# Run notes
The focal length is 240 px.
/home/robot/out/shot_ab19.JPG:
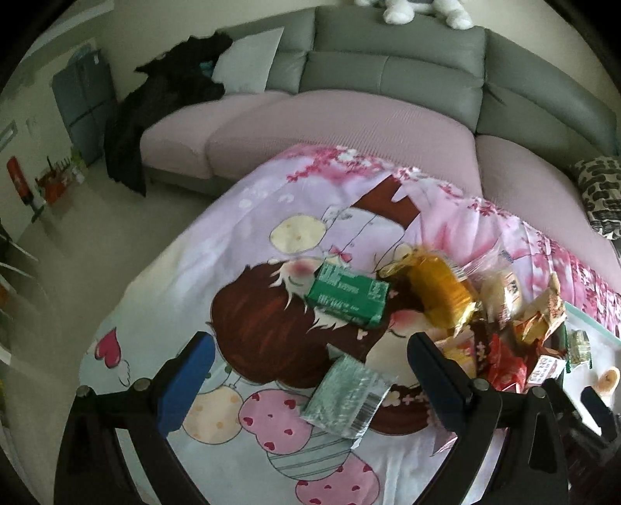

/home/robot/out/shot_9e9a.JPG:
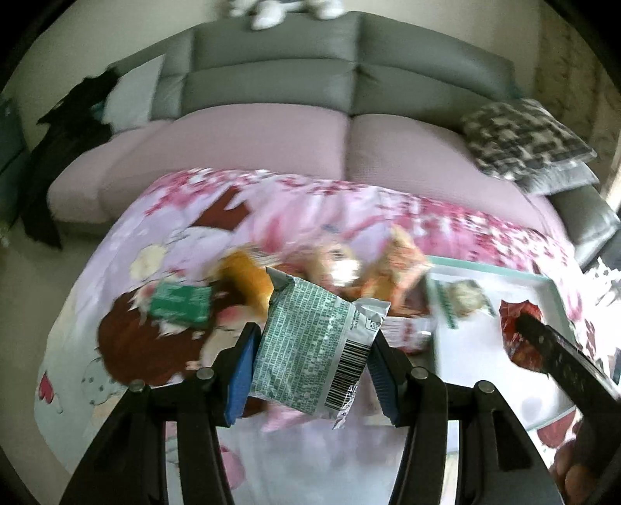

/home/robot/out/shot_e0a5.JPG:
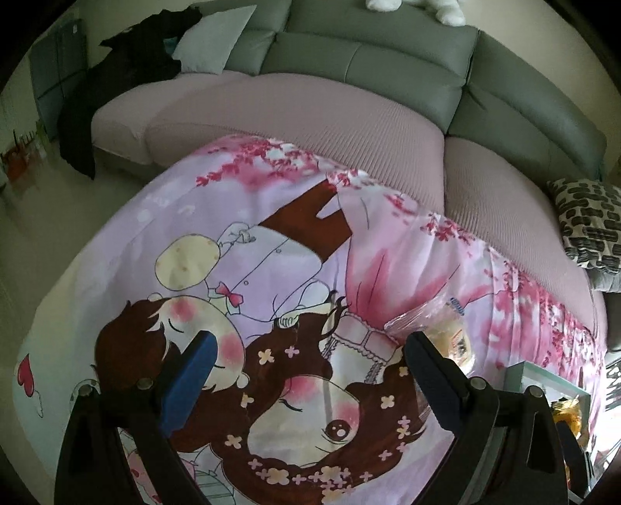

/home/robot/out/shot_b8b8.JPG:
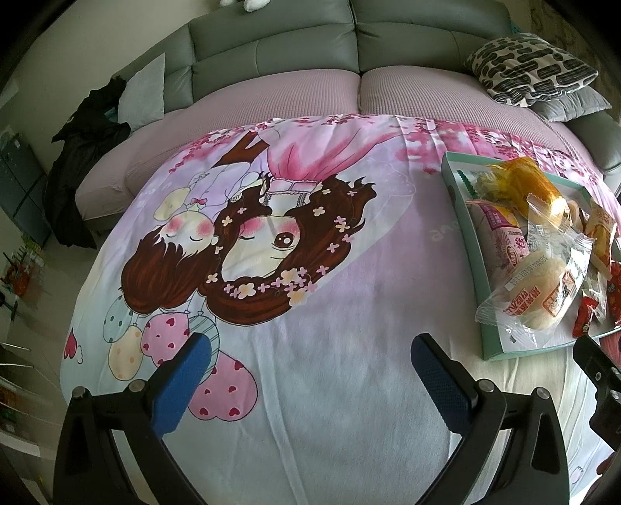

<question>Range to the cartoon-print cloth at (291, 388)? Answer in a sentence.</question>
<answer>It's roughly 6.2 inches from the lens.</answer>
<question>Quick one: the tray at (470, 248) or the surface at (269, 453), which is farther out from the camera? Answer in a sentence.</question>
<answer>The tray at (470, 248) is the more distant one.</answer>
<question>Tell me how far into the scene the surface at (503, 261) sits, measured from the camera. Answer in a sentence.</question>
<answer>I'd estimate 5.6 inches.</answer>
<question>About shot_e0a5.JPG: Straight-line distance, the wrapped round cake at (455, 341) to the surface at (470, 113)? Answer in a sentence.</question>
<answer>It's about 33.3 inches.</answer>
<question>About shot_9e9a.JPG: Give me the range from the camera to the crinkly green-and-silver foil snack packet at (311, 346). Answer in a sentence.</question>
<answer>The camera is 4.0 inches from the crinkly green-and-silver foil snack packet at (311, 346).</answer>
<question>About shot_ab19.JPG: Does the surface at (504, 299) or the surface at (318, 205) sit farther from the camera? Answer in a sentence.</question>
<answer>The surface at (318, 205) is the more distant one.</answer>
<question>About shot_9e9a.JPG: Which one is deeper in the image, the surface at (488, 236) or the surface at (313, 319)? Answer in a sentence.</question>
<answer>That would be the surface at (488, 236).</answer>
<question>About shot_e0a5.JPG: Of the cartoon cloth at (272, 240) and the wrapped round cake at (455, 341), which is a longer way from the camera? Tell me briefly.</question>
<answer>Looks like the cartoon cloth.</answer>
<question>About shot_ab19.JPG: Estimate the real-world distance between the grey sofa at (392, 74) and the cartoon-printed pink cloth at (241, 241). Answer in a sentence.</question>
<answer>It's about 35.2 inches.</answer>
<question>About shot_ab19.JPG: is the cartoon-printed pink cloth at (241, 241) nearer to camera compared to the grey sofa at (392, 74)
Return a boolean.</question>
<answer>True</answer>
